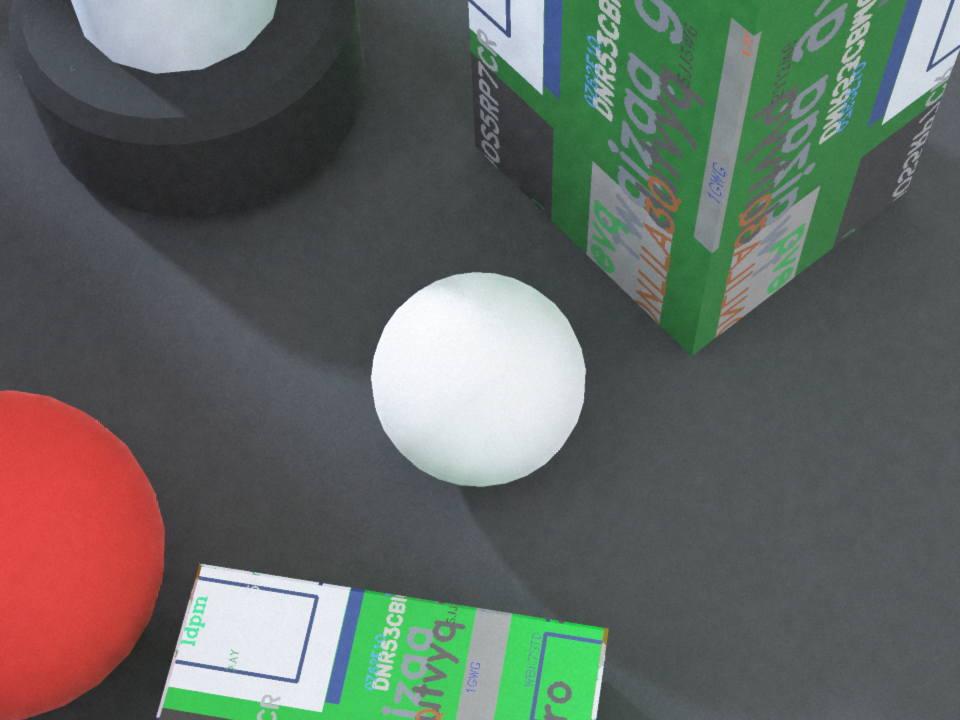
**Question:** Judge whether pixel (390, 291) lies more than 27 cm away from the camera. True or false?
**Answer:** true

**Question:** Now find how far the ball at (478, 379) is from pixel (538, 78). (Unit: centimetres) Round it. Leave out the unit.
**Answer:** 7

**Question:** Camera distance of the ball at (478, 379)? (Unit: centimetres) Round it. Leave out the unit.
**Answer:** 29

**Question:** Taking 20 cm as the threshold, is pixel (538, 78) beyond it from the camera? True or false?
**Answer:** true

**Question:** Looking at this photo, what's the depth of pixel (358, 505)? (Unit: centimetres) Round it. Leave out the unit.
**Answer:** 32

